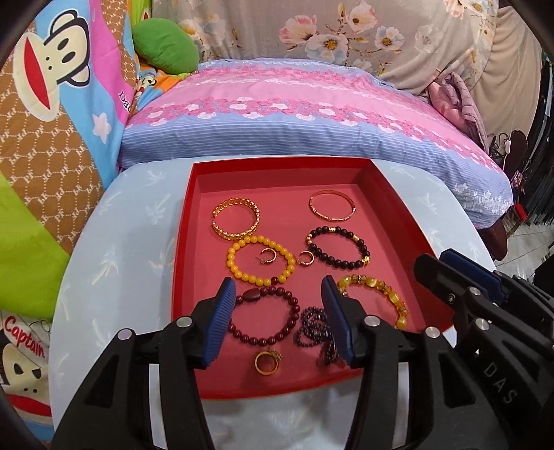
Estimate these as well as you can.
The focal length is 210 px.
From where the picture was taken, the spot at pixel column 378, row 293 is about 197mm away.
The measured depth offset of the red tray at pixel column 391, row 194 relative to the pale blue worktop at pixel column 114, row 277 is 49mm.
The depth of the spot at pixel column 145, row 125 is 346mm.
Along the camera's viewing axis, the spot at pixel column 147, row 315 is 167mm out.
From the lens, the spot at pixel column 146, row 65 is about 498mm away.
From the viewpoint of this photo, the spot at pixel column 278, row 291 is 191mm away.
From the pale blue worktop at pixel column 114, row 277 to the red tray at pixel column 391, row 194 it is 345mm.
